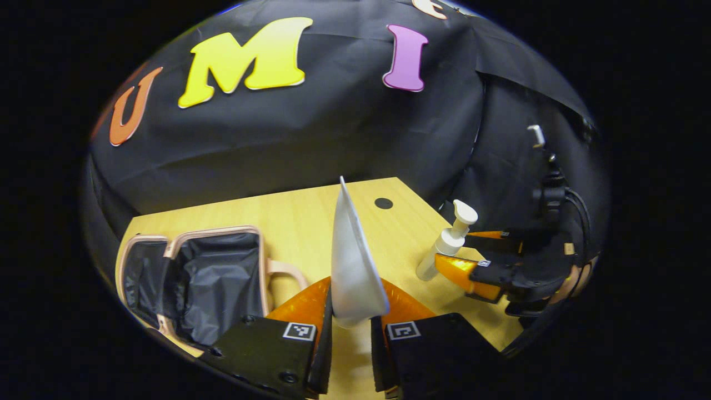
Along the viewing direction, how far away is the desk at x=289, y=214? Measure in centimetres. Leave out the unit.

41.8

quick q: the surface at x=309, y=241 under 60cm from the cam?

Yes.

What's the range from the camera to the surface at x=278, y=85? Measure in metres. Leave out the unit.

0.292

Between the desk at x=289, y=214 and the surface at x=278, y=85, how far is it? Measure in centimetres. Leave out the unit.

36.4

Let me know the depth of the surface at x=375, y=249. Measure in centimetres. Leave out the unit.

35.1

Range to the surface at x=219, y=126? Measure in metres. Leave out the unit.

0.293

